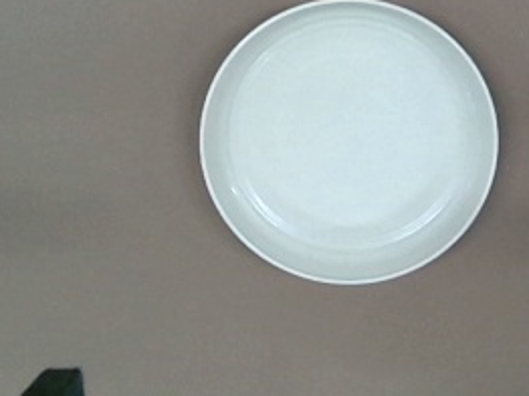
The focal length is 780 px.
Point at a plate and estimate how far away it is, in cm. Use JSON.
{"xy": [348, 116], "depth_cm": 53.4}
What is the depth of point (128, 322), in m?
0.578
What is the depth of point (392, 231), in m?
0.552
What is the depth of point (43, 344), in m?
0.583
